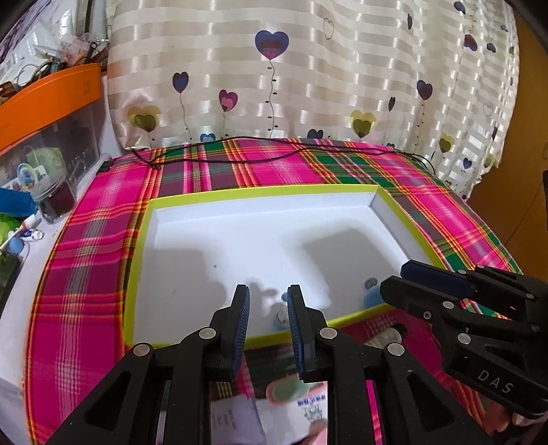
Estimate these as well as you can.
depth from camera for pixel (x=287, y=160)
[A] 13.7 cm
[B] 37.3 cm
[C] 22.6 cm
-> B
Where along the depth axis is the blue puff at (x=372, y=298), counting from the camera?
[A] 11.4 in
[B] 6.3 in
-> B
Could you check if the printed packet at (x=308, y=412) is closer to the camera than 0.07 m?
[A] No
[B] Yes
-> A
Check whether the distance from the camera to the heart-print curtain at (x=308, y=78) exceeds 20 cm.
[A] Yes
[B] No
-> A
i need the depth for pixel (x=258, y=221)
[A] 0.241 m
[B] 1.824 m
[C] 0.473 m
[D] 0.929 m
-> A
